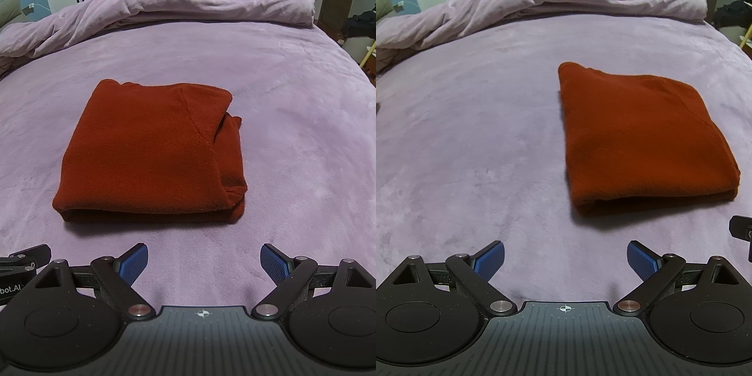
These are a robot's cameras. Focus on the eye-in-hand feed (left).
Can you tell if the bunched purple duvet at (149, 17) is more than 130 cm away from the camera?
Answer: No.
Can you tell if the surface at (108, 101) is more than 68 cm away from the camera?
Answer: No.
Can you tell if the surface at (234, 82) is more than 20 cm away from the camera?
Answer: Yes.
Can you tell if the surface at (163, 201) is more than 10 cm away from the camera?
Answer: Yes.
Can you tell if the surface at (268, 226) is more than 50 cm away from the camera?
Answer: No.
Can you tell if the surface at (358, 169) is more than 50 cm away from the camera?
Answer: No.
